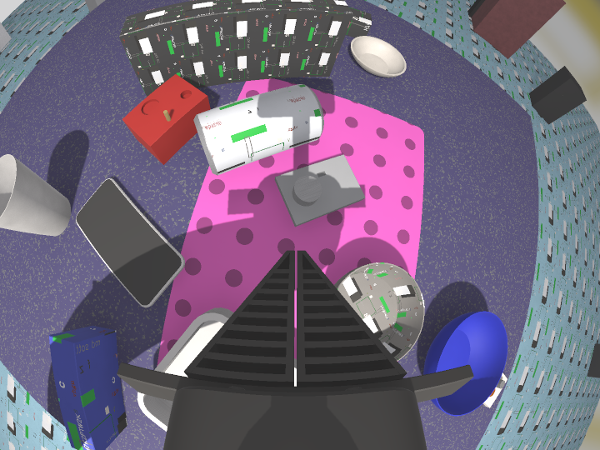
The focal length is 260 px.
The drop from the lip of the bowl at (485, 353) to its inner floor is 5 centimetres.
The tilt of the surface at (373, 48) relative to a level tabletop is 42 degrees.
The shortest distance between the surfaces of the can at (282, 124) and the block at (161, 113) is 1 centimetre.
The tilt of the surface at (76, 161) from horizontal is 0 degrees.
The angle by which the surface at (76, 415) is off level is 0 degrees.
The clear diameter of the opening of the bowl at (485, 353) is 13 centimetres.
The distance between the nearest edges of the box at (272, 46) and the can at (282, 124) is 5 centimetres.
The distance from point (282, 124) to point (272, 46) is 12 centimetres.
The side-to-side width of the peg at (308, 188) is 3 centimetres.
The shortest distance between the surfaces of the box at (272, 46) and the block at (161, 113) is 1 centimetre.
